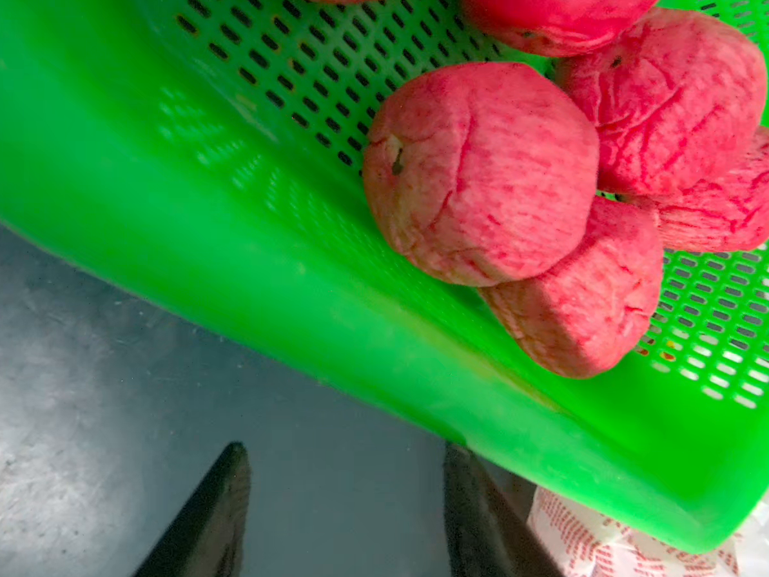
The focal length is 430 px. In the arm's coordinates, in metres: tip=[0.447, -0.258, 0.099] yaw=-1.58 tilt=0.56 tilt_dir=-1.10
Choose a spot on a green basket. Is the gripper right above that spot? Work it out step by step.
Green basket: pixel (71, 154)
Going straight down, the gripper lands at: (244, 327)
Gap right in the picture ≈ -0.044 m
Gap up in the picture ≈ 0.068 m
Picture right, in the arm's axes = (cos(yaw), sin(yaw)) = (cos(-1.58), sin(-1.58)) = (-0.009, -1.000)
Picture up, in the arm's axes = (-sin(yaw), cos(yaw)) = (1.000, -0.009)
Move = gap right × picture right + gap up × picture up = -0.044 × (-0.009, -1.000) + 0.068 × (1.000, -0.009) = (0.068, 0.043) m
New position = tip + move = (0.447, -0.258) + (0.068, 0.043) = (0.515, -0.215) m
Distance to move = √(0.068² + 0.043²) = 0.080 m
Lined up (within 0.02 m)? 0.080 ≥ 0.02, so no
